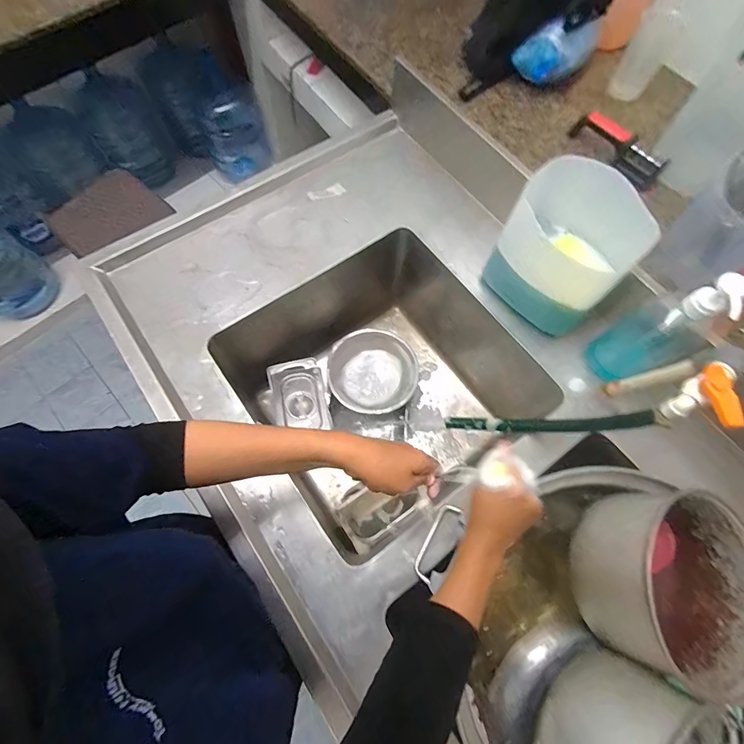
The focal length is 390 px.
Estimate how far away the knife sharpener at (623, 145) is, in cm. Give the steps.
Opposite edges: (578, 118), (657, 179)
Real span ≈ 20.3 cm
Apparent span = √((657 - 578)² + (179 - 118)²) = 100 px
Distance from the camera = focal length · real span / apparent span = 390 · 20.3 / 100 = 79.2 cm
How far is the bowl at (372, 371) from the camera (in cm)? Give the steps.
Opposite edges: (326, 371), (418, 371)
Real span ≈ 22.0 cm
Apparent span = 418 - 326 = 92 px
Distance from the camera = focal length · real span / apparent span = 390 · 22.0 / 92 = 93.3 cm
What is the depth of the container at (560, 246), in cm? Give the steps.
Opposite edges: (624, 175), (501, 300)
Real span ≈ 28.3 cm
Apparent span = √((624 - 501)² + (300 - 175)²) = 175 px
Distance from the camera = focal length · real span / apparent span = 390 · 28.3 / 175 = 63.1 cm
